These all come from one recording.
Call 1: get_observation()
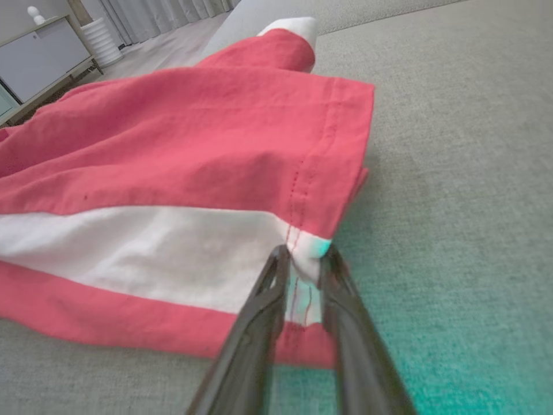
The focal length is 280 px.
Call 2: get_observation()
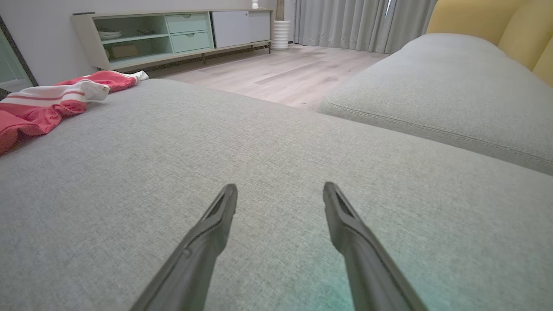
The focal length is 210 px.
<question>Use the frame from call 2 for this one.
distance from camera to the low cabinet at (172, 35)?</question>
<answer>Around 1817 mm.</answer>
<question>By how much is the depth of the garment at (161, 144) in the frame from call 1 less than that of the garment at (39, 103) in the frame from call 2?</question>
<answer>110 mm.</answer>
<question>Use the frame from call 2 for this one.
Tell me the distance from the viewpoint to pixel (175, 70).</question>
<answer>Around 2132 mm.</answer>
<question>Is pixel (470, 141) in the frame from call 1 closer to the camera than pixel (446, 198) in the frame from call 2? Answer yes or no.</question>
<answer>Yes.</answer>
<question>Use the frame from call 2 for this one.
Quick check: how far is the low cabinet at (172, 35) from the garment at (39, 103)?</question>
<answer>Around 1987 mm.</answer>
